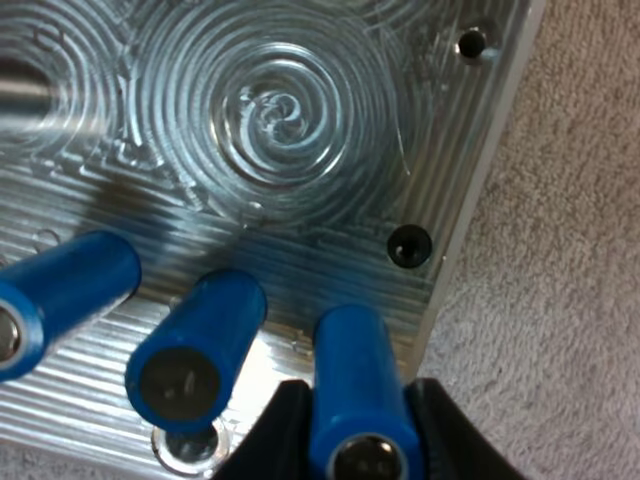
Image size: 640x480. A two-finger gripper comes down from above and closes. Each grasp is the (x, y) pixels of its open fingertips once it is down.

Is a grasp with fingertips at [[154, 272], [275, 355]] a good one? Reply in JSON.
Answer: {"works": true}

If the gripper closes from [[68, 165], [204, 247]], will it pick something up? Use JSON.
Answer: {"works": false, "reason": "finger_hits_object"}

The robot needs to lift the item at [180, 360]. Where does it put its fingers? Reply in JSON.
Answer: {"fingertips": [[153, 263], [277, 365]]}

